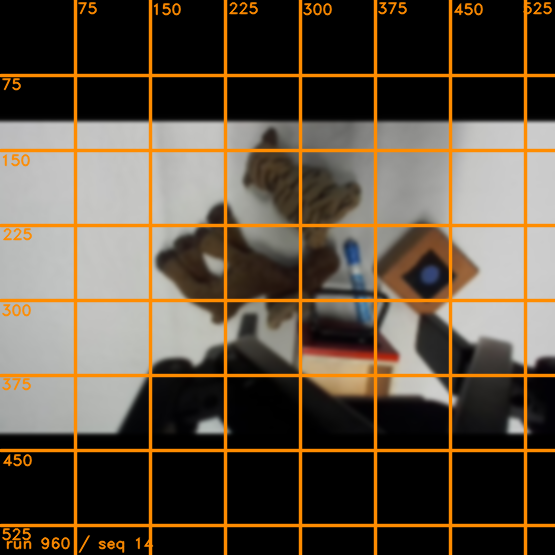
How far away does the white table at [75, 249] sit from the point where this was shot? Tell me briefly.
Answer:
The camera is 41.5 centimetres from the white table at [75, 249].
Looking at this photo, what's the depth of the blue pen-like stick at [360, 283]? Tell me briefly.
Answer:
I'd say 40.0 centimetres.
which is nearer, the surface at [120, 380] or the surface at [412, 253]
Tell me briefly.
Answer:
The surface at [412, 253], it seems.
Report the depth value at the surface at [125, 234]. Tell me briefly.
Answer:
40.8 centimetres from the camera.
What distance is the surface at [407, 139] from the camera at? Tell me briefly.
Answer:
Somewhere near 36.5 centimetres.
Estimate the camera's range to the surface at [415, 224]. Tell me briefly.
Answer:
Approximately 39.1 centimetres.
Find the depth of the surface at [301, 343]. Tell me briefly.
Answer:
The surface at [301, 343] sits about 36.7 centimetres away.
